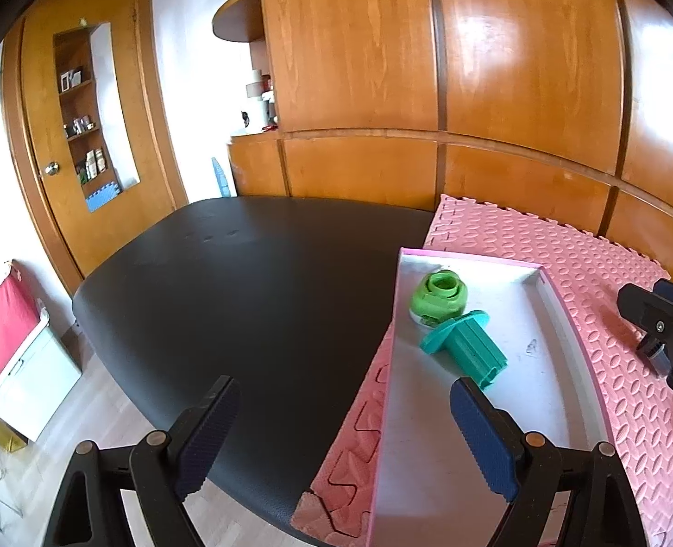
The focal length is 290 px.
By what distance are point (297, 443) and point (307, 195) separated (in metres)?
0.62

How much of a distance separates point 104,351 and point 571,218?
917mm

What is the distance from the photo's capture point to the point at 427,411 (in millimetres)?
194

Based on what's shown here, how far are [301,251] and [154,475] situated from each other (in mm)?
434

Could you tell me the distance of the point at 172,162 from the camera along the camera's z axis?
1.57m

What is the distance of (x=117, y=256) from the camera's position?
61.5 centimetres

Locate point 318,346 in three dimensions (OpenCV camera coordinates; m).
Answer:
(-0.019, 0.077, 0.293)

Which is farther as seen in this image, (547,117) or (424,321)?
(547,117)

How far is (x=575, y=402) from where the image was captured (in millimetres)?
171

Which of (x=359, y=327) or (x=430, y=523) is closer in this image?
(x=430, y=523)

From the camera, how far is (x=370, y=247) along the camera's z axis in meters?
0.46

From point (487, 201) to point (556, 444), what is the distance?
1.619 feet

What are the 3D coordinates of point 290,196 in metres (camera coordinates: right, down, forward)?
(-0.121, -0.204, 0.729)

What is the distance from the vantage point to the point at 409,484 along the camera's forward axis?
14.9 cm

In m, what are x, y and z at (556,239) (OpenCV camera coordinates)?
(0.394, -0.072, 0.400)

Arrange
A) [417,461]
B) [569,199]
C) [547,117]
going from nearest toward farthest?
[417,461] → [547,117] → [569,199]

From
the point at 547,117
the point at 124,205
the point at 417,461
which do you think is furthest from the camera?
the point at 124,205

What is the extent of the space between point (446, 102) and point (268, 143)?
1.478 ft

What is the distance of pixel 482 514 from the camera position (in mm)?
120

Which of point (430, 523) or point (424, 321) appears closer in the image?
point (430, 523)

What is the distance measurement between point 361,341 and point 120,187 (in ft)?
6.99

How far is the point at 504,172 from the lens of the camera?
471 mm

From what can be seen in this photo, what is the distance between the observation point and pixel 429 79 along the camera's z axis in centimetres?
43.5
